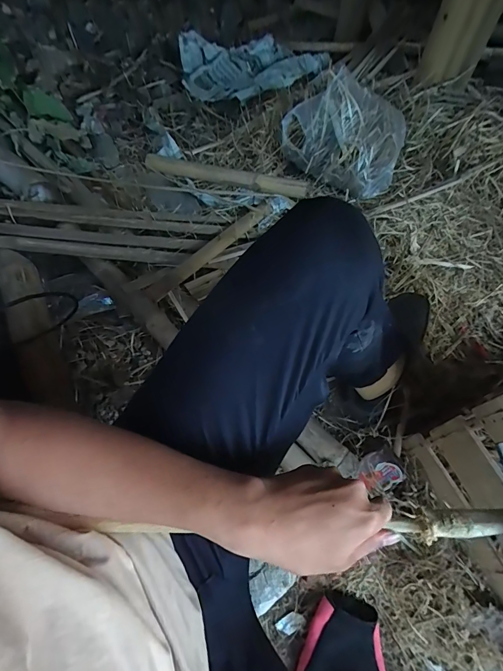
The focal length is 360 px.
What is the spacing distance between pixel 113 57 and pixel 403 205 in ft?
4.186

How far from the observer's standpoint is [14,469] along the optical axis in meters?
0.268

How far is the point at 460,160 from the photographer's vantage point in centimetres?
96.7

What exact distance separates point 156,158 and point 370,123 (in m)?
0.571

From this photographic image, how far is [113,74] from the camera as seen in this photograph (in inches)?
46.21

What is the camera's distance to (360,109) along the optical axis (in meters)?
0.832

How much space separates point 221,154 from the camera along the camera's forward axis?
1021 millimetres

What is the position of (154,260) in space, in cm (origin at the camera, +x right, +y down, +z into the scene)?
(-21.4, -16.6, 78.7)

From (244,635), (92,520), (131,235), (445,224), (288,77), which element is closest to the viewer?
(92,520)

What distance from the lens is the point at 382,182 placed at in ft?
3.036

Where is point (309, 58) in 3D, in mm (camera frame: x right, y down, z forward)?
(199, -942, 1211)

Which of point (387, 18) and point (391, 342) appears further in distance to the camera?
point (387, 18)

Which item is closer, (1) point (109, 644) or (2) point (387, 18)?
(1) point (109, 644)

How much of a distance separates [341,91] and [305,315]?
0.765 m

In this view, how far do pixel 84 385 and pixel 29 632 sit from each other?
53.1 cm

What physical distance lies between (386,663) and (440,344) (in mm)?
587

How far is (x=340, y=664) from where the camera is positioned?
50.4cm

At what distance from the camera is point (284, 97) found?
0.942 meters

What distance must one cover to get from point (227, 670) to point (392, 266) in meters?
0.794

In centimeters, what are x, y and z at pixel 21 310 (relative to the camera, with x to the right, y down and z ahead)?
(-40.9, -4.4, 63.4)

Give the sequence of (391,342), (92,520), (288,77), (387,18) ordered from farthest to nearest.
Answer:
1. (387,18)
2. (288,77)
3. (391,342)
4. (92,520)

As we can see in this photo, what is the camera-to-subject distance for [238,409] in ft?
1.085

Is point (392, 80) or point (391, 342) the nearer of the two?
point (391, 342)
